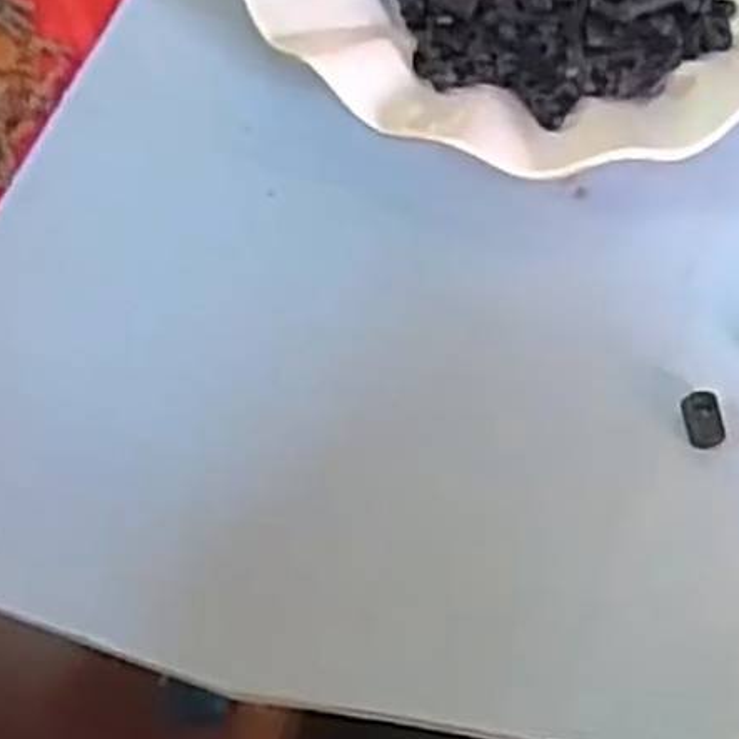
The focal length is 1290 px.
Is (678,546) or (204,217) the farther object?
(204,217)

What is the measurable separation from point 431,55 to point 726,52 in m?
0.09

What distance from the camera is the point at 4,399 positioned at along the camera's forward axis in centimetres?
37.2

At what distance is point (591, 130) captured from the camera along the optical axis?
0.38 meters

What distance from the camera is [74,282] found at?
0.38m

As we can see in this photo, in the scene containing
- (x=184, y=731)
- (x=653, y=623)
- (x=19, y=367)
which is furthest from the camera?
(x=184, y=731)

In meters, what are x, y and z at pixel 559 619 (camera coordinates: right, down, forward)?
(0.051, 0.068, 0.343)

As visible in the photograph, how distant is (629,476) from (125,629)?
141 millimetres

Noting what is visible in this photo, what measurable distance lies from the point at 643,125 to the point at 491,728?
18.3 cm

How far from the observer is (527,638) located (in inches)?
13.45

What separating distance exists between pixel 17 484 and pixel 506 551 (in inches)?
5.26

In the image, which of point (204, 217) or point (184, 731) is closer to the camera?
point (204, 217)

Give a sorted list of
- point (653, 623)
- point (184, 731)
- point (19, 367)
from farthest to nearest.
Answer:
point (184, 731), point (19, 367), point (653, 623)

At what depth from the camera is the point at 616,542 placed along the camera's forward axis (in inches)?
13.76

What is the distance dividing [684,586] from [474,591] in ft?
0.19

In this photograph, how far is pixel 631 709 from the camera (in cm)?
33.1

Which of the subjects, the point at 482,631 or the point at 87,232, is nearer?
the point at 482,631

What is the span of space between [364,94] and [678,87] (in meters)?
0.10

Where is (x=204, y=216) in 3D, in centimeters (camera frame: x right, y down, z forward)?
(-4.7, -4.4, 38.6)

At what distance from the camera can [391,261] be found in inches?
14.84

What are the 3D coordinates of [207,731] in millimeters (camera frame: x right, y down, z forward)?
(-117, 266, 962)

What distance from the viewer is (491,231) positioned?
0.38 metres

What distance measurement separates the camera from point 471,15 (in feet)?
1.33
